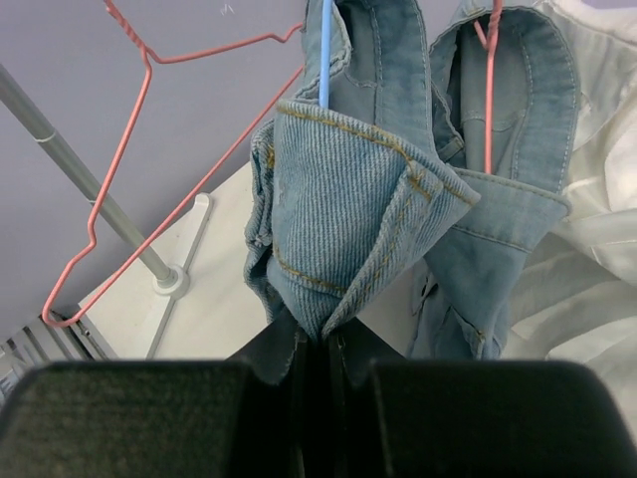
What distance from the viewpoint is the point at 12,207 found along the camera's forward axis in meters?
0.55

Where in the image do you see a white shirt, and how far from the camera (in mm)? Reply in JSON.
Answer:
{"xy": [597, 199], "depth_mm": 296}

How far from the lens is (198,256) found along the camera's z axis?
28.15 inches

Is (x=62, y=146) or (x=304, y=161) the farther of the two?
(x=62, y=146)

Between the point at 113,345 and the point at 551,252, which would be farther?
the point at 113,345

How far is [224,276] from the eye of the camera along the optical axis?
0.69 metres

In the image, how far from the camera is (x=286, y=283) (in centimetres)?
10.8

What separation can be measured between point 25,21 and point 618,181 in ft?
2.06

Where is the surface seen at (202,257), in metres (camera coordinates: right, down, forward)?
(-0.220, 0.026, 0.713)

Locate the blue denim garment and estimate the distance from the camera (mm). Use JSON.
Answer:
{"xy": [348, 199], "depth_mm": 104}

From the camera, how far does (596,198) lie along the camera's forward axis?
29.6 centimetres

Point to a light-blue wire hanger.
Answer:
(325, 51)

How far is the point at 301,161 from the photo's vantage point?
4.26 inches

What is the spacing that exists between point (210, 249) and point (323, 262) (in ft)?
2.13

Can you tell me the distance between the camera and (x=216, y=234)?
73.7cm

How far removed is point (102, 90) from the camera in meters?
0.56

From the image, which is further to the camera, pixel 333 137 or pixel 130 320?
pixel 130 320

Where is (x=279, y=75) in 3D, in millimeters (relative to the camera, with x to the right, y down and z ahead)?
(-89, -347, 801)

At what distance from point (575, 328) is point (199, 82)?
658 mm

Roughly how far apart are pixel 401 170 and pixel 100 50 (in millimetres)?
583
